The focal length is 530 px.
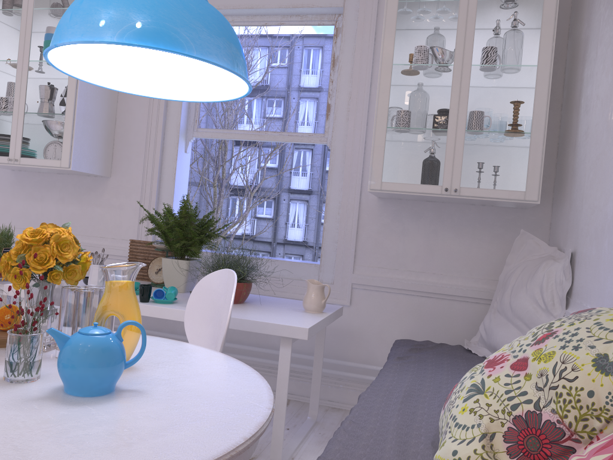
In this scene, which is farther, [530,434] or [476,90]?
[476,90]

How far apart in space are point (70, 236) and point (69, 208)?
2464 millimetres

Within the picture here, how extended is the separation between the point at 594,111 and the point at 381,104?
3.21ft

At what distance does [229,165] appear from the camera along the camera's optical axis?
22.8 ft

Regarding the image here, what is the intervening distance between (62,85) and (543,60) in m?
2.68

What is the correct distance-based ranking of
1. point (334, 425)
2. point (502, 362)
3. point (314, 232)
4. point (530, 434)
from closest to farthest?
point (530, 434)
point (502, 362)
point (334, 425)
point (314, 232)

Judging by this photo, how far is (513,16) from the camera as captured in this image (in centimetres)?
255

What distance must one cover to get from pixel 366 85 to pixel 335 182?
592 mm

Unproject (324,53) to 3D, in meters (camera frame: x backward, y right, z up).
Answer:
(-3.35, 0.11, 1.11)

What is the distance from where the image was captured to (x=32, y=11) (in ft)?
10.7

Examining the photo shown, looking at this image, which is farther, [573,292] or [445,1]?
[445,1]

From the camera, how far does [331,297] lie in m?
3.15

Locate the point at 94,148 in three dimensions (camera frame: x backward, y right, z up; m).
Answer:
(-3.38, -1.35, 0.52)

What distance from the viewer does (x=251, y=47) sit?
3.48 metres

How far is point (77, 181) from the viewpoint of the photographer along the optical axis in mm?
3630

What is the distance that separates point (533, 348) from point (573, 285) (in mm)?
1285

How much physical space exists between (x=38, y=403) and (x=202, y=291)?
1.04 meters

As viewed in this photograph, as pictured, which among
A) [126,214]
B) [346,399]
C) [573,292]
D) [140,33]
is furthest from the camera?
[126,214]

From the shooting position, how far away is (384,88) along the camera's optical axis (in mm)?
2704

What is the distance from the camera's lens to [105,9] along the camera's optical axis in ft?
4.17

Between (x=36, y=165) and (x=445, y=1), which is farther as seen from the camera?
(x=36, y=165)

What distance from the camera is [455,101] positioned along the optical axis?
2.61 meters

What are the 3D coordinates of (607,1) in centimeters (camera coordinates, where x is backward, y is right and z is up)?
(-210, 119, 91)
